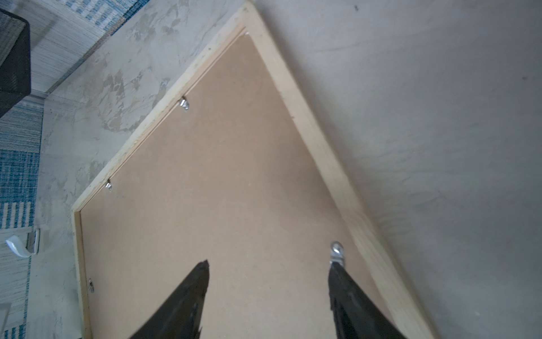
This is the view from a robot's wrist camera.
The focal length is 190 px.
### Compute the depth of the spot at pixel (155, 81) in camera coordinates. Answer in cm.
27.2 centimeters

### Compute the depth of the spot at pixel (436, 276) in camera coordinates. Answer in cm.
11.1 centimeters

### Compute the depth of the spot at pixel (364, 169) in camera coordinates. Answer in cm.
13.3 centimeters

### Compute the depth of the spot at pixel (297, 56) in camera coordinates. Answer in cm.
16.5 centimeters

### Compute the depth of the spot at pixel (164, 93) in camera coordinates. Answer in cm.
25.7 centimeters

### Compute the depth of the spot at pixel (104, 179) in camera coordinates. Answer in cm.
30.5 centimeters

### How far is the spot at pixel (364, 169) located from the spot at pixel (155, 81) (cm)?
29.1 centimeters

